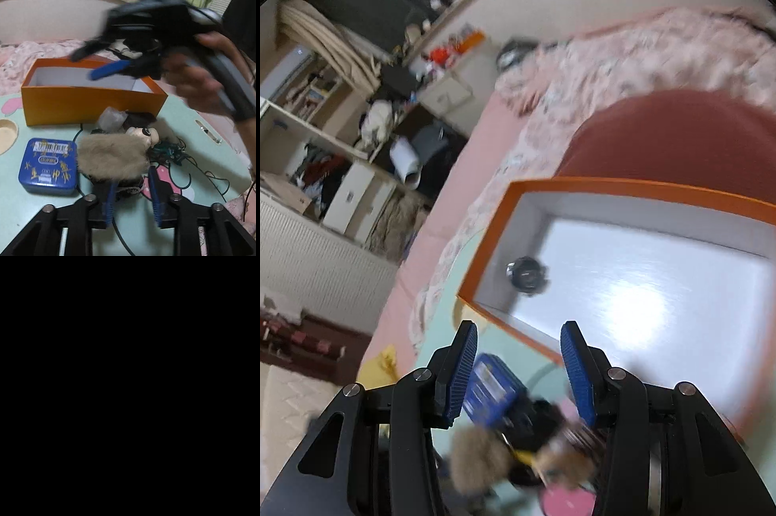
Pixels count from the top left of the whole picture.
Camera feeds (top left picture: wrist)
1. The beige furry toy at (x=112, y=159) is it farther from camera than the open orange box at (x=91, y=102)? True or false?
false
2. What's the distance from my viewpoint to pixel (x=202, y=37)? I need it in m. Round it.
Close to 0.10 metres.
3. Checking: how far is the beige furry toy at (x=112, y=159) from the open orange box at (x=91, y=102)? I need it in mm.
roughly 115 millimetres
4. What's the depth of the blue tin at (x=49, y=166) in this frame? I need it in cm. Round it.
Roughly 13 centimetres.
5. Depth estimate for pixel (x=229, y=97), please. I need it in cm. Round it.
Looks like 11 centimetres.
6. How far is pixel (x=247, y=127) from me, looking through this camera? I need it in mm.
108 millimetres from the camera.
